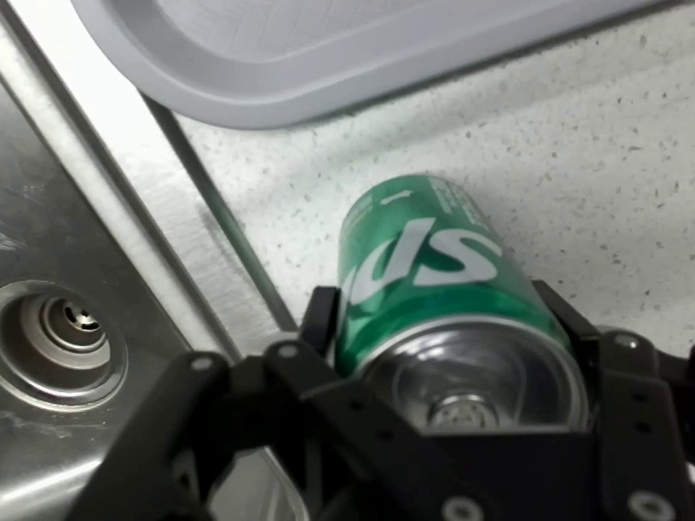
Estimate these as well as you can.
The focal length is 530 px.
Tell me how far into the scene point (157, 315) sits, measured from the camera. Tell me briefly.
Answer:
Looks like 39.0 cm.
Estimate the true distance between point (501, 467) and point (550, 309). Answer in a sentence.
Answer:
The distance is about 6.9 cm.
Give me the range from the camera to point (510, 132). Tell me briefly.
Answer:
About 19.4 cm.
